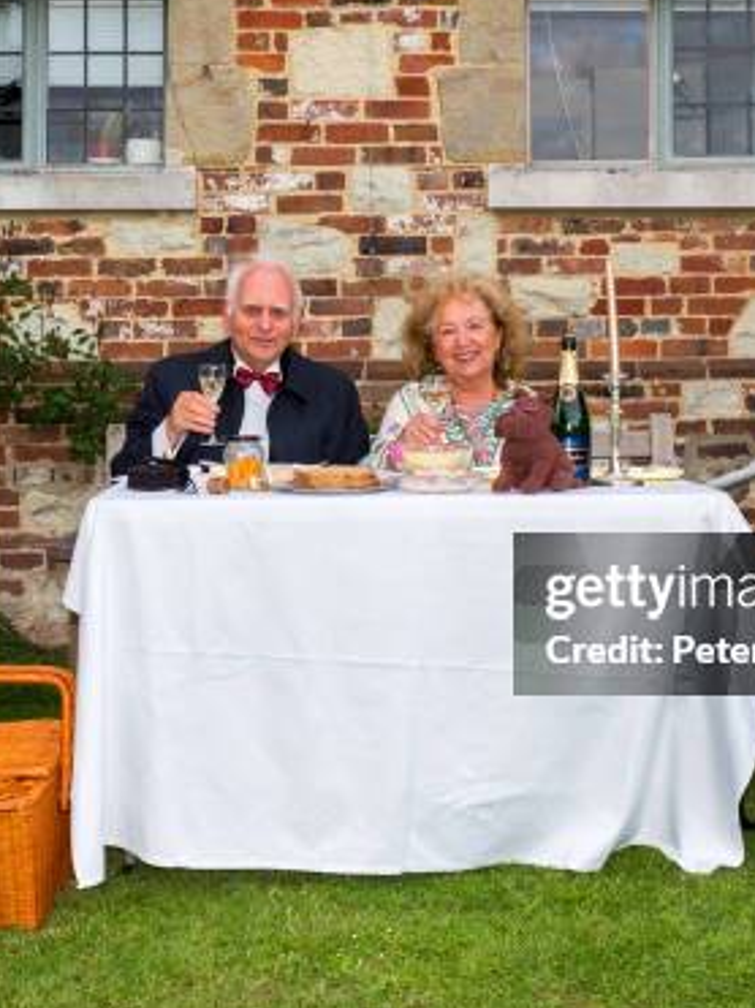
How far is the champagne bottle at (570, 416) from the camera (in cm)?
378.5
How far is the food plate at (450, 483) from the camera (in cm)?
343.9
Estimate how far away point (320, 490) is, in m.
3.385
